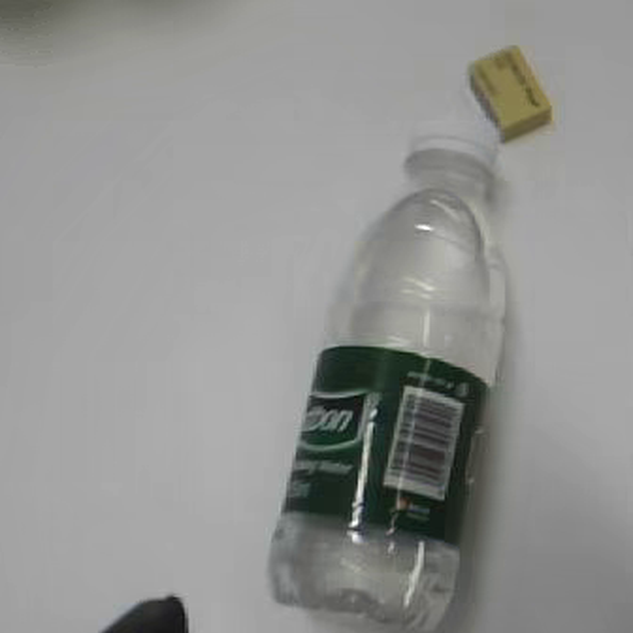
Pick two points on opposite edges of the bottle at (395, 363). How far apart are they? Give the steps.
Actual size ≈ 5.5 cm
Endpoints: (324, 350), (493, 383)
Size in pixels = sqrt((493 - 324)^2 + (383 - 350)^2) = 172 px
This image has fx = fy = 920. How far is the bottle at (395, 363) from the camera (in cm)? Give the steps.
Distance from the camera = focal length * actual size / size in pixels = 920 * 5.5 / 172 = 29.4 cm
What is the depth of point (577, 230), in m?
0.35
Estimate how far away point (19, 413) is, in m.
0.34
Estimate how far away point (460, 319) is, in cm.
28.9
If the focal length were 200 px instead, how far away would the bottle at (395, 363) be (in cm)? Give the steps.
Distance from the camera = focal length * actual size / size in pixels = 200 * 5.5 / 172 = 6.4 cm
